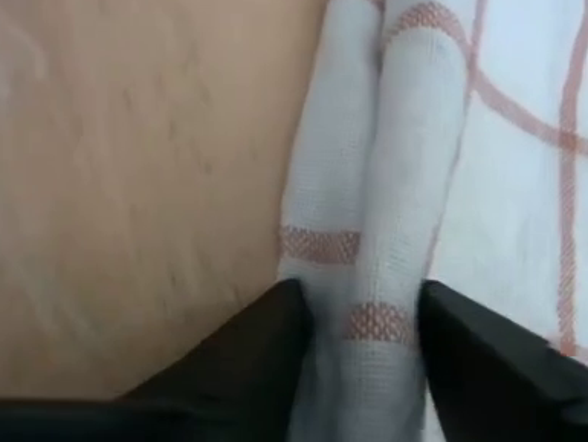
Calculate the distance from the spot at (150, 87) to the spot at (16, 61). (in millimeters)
24 mm
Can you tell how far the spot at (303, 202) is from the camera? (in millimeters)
107 mm
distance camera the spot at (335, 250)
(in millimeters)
103 mm
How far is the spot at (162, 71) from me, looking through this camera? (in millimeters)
100 mm
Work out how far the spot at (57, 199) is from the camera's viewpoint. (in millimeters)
92 mm
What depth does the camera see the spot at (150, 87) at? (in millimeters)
99 mm
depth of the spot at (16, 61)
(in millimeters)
91 mm
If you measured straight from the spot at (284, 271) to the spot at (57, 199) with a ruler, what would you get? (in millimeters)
46 mm
